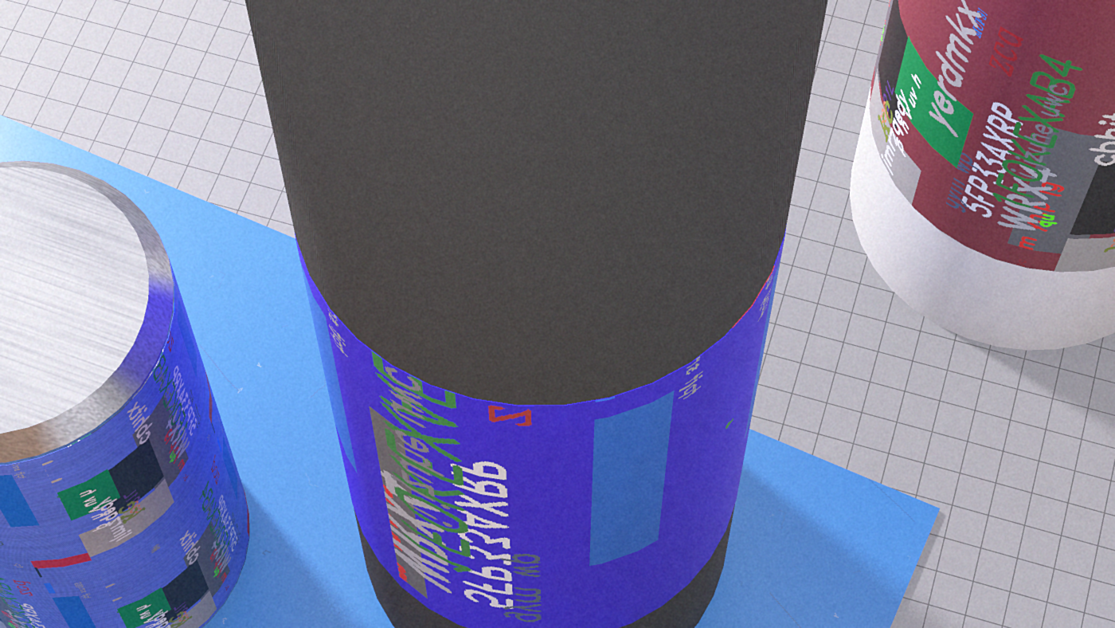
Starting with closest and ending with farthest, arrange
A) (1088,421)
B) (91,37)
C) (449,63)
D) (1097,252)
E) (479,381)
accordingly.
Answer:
(449,63) → (479,381) → (1097,252) → (1088,421) → (91,37)

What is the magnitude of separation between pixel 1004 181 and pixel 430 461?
0.533ft

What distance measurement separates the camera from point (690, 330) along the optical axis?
34.5 centimetres

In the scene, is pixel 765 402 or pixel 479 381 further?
pixel 765 402

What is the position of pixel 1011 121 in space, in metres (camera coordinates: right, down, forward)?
(0.098, -0.041, 0.454)

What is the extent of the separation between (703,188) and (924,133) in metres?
0.189

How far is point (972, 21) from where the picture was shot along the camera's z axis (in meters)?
0.440

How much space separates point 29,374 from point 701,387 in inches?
4.93

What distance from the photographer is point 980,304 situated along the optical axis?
1.703ft

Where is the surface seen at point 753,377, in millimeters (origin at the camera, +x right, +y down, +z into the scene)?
(37, 12, 399)

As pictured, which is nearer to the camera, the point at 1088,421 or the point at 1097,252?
the point at 1097,252

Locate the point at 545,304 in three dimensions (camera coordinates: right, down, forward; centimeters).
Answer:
(-0.2, -0.1, 32.2)

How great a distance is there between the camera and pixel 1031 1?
16.56 inches

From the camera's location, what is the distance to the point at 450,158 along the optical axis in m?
0.288

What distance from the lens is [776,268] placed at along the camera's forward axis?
1.217 feet

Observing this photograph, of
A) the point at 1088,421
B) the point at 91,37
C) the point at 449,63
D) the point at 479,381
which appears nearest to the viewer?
the point at 449,63

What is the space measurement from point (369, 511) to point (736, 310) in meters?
0.116

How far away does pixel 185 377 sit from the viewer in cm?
41.9

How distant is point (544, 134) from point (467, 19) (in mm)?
19

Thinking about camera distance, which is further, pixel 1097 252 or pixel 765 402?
pixel 765 402

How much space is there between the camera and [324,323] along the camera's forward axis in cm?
37.4

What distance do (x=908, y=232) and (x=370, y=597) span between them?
6.19 inches

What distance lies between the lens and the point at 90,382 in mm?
391
